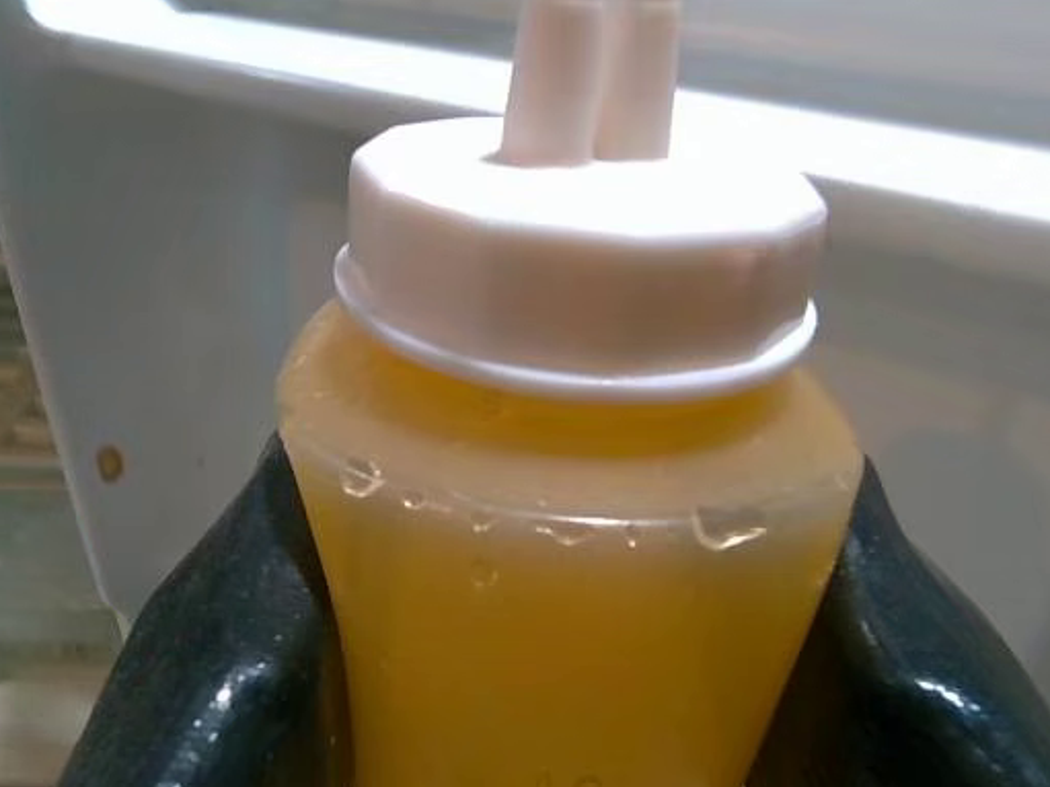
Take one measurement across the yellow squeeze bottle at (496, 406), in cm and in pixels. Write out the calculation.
Physical size ≈ 3.9 cm
Opposite edges: (285, 438), (797, 361)
Size in the image = √((797 - 285)² + (438 - 361)²) = 518 px
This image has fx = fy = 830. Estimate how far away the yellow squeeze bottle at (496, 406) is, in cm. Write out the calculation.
Depth = focal length × physical size / size in the image = 830 × 3.9 / 518 = 6.2 cm
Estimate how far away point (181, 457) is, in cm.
30.6
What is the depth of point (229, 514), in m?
0.066
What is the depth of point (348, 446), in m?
0.061
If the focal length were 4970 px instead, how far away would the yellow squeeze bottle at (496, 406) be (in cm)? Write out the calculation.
Depth = focal length × physical size / size in the image = 4970 × 3.9 / 518 = 37.4 cm
